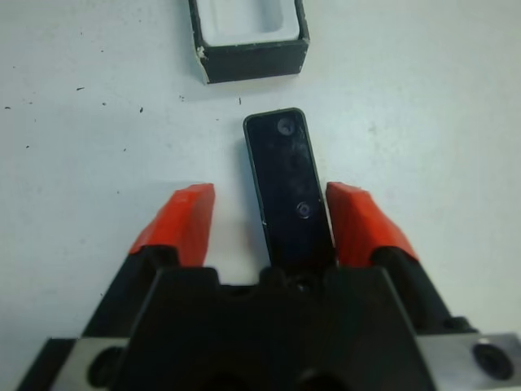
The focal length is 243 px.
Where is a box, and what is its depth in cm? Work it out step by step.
Position in the image: (253, 63)
Endpoints: (194, 42), (307, 30)
Apparent span = √((307 - 194)² + (42 - 30)²) = 114 px
Actual span ≈ 4.7 cm
Distance = focal length × actual span / apparent span = 243 × 4.7 / 114 = 10.0 cm
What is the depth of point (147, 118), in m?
0.11
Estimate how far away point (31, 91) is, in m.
0.11
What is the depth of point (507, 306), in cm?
12.3
